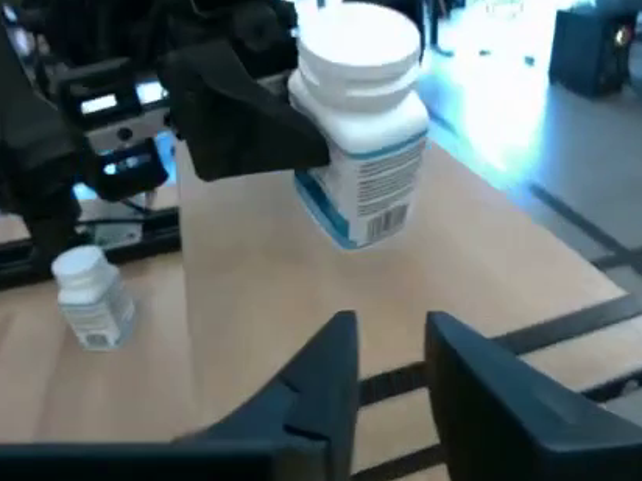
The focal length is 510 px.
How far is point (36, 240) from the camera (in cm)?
51.7
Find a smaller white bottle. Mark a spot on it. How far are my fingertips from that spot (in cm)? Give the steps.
Where the fingertips would meet: at (402, 340), depth ≈ 10.9 cm
Smaller white bottle: at (95, 301), depth ≈ 41.0 cm
Forward = object depth − fingertip depth = 41.0 − 10.9 = 30.1 cm
Right of the fingertips ≈ -21.9 cm
Down from the fingertips ≈ 2.0 cm
Straight-line distance = √(forward² + right² + down²) = √(30.1² + (-21.9)² + 2.0²) = 37.3 cm
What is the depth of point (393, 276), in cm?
25.9
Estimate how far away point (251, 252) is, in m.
0.288
